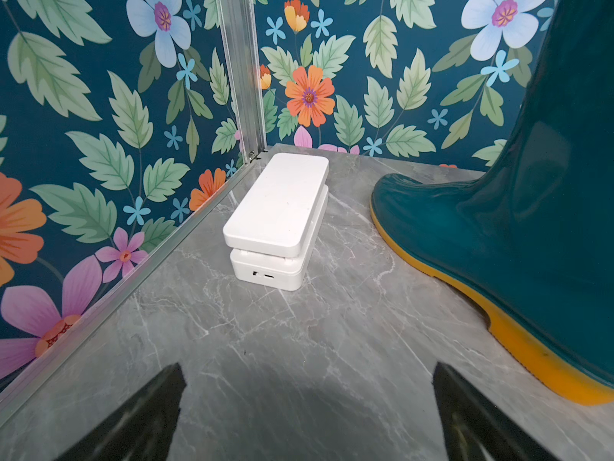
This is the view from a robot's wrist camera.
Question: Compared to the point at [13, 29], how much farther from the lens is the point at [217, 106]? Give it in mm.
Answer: Around 217mm, I think.

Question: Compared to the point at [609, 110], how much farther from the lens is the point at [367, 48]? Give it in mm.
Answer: Around 244mm, I think.

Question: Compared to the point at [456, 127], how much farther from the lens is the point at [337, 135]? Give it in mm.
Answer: Around 69mm, I think.

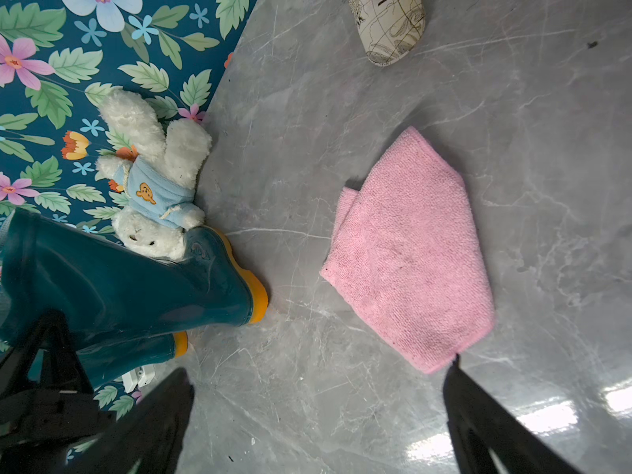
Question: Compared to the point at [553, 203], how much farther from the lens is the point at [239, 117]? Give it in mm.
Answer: Around 229mm, I think.

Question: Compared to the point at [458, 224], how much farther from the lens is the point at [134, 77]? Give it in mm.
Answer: Around 177mm, I think.

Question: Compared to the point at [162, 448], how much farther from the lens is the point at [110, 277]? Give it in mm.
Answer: Around 169mm, I think.

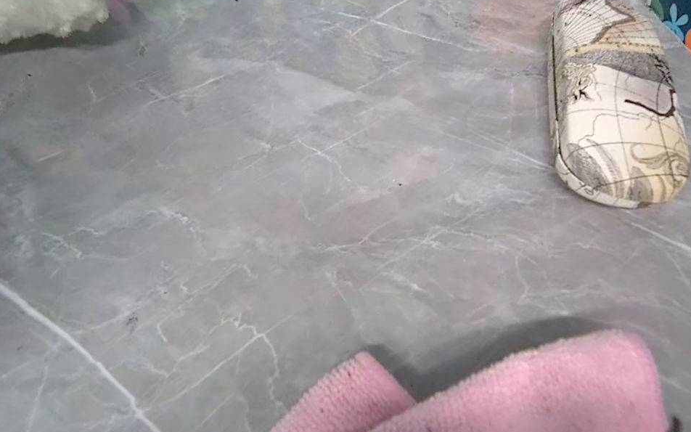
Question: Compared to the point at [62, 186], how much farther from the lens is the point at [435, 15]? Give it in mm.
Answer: Around 79mm, I think.

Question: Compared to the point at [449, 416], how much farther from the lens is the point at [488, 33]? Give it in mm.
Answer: Around 191mm, I think.

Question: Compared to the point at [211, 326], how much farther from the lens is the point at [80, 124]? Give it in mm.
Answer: Around 92mm, I think.

